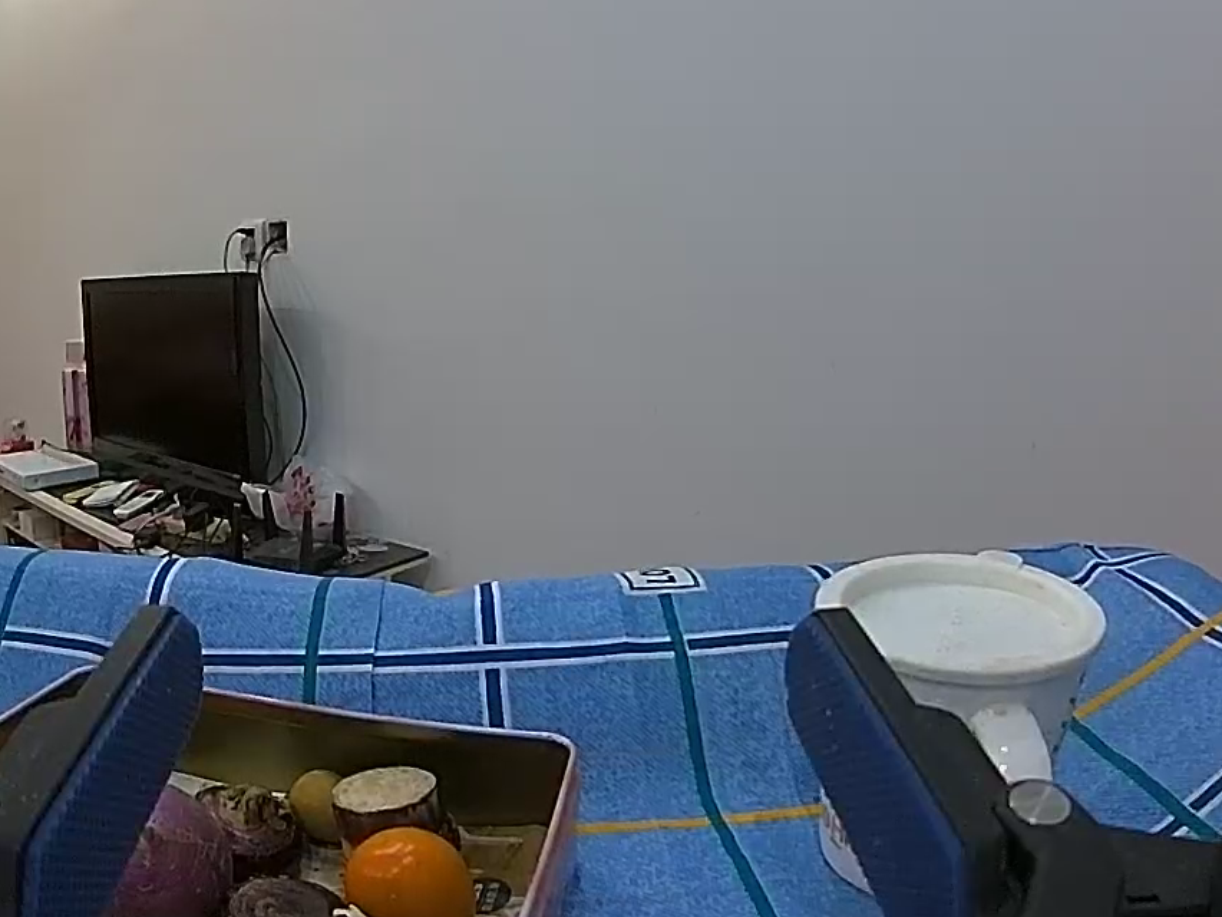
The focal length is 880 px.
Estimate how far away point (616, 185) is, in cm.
139.2
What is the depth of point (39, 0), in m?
2.812
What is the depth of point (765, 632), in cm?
35.3
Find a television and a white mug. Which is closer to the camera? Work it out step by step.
Television: pixel (172, 340), depth: about 196.9 cm
White mug: pixel (984, 637), depth: about 23.4 cm
Compare the depths: 23.4 < 196.9
Closer: white mug
